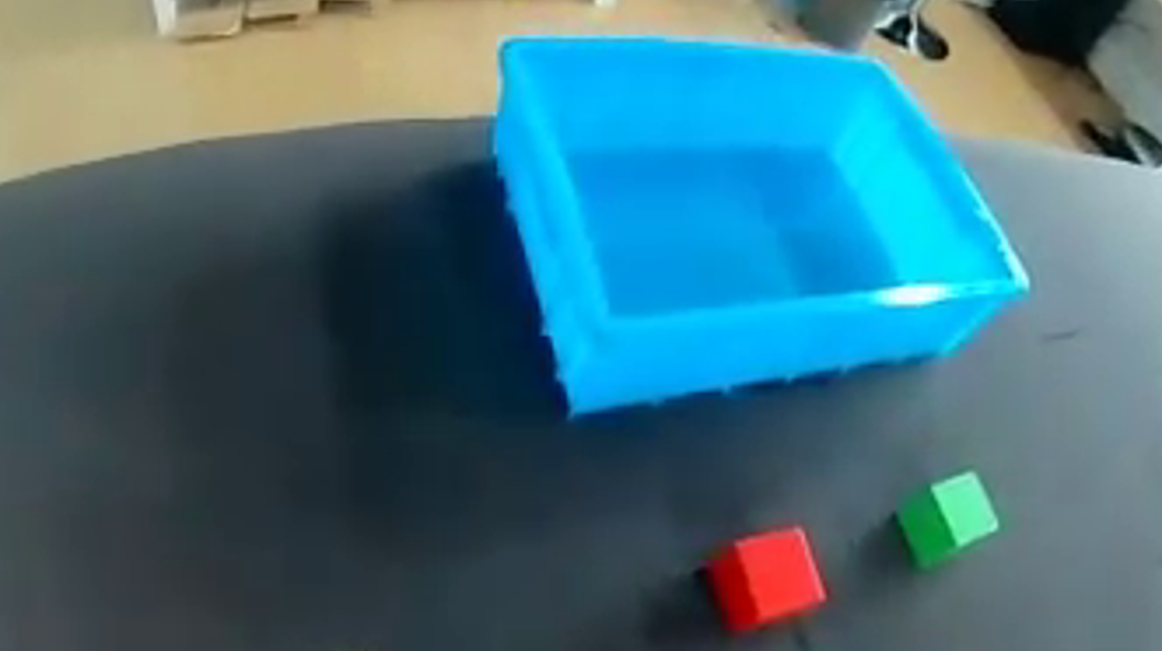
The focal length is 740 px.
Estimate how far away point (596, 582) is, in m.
0.27
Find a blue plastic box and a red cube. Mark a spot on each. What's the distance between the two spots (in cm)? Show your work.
Blue plastic box: at (736, 215), depth: about 38.2 cm
Red cube: at (761, 575), depth: about 26.0 cm
Offset in the image plane: about 16.4 cm
Depth offset = 38.2 - 26.0 = 12.2 cm
Distance = sqrt(offset in the image plane^2 + depth offset^2) = sqrt(16.4^2 + 12.2^2) = 20.4 cm
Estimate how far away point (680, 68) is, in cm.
34.1
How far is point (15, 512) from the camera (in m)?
0.21
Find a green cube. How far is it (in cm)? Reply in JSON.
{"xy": [953, 512], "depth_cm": 29.6}
